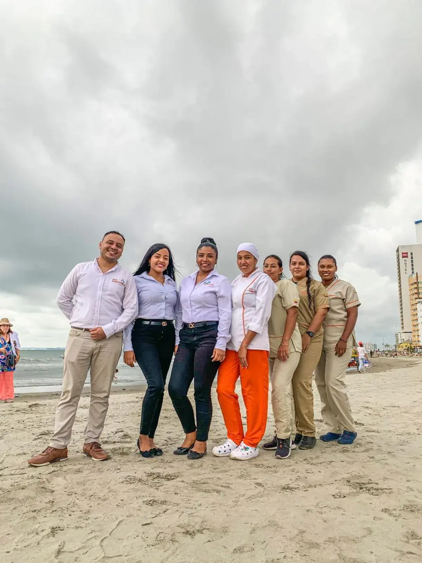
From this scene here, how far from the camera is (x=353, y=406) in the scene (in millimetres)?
7230

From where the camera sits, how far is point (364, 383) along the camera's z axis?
40.3ft

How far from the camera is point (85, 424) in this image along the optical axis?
5824 millimetres

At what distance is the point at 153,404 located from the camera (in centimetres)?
388

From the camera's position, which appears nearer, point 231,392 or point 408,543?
point 408,543

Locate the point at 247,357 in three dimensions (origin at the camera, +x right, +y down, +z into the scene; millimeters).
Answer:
(368, 758, 3822)

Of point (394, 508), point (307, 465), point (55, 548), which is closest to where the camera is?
point (55, 548)

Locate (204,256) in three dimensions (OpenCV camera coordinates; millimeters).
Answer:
(-66, -264, 4074)

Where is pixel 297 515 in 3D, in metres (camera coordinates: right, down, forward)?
(0.55, 1.49, 2.44)

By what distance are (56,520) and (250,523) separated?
122cm

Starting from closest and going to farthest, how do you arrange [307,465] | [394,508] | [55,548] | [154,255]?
[55,548]
[394,508]
[307,465]
[154,255]

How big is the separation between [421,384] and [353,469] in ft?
31.1

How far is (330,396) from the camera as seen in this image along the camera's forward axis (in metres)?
4.38

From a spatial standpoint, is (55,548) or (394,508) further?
(394,508)

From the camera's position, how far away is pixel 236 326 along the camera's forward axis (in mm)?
3914

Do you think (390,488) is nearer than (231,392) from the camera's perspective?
Yes

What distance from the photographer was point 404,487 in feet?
9.53

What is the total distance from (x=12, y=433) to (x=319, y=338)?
4265 mm

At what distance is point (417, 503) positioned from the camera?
2.61 meters

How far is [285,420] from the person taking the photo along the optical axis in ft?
12.6

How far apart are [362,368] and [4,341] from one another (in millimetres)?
17225

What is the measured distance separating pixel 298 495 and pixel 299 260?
2596mm

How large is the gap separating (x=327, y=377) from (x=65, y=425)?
285 cm
